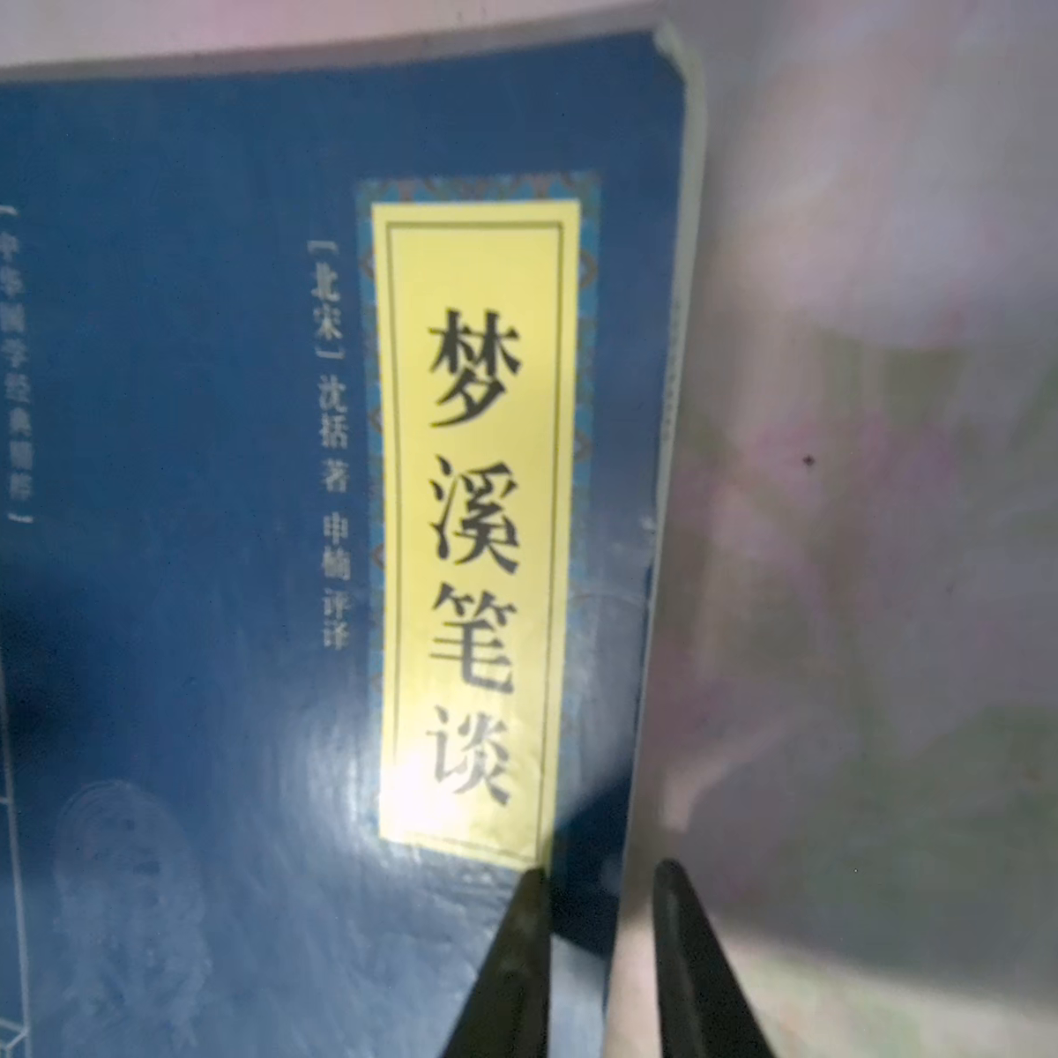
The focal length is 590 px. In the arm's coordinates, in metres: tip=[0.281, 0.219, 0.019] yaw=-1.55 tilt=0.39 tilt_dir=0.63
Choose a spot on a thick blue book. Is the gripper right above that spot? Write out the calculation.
Thick blue book: at (309, 306)
Spot straight below the gripper: (611, 881)
Offset right in the image ≈ -0.044 m
Offset up in the image ≈ 0.082 m
Image right, in the arm's axes = (cos(yaw), sin(yaw)) = (cos(-1.55), sin(-1.55)) = (0.021, -1.000)
Image up, in the arm's axes = (-sin(yaw), cos(yaw)) = (1.000, 0.021)
Move = offset right × image right + offset up × image up = -0.044 × (0.021, -1.000) + 0.082 × (1.000, 0.021) = (0.081, 0.046) m
New position = tip + move = (0.281, 0.219) + (0.081, 0.046) = (0.362, 0.265) m
Length of the move = √(0.081² + 0.046²) = 0.093 m
Lined up (within 0.02 m)? 0.093 ≥ 0.02, so no
